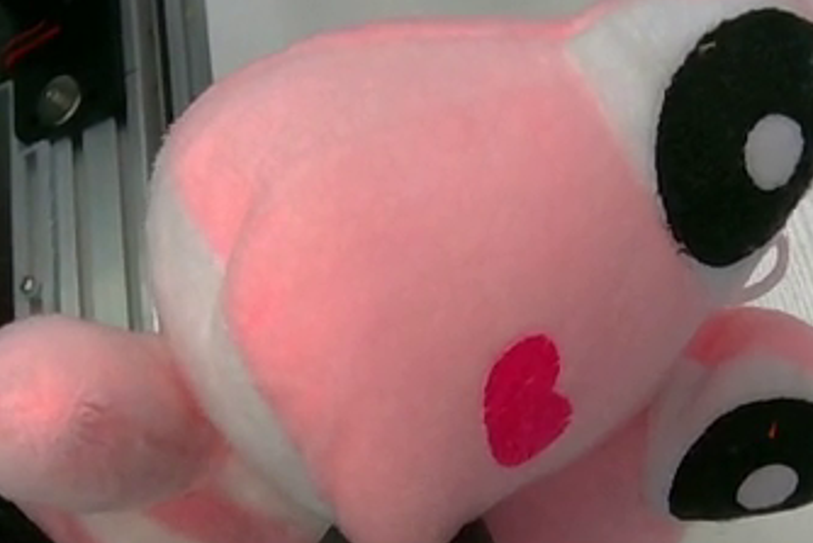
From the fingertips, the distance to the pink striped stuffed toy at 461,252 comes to 51mm.
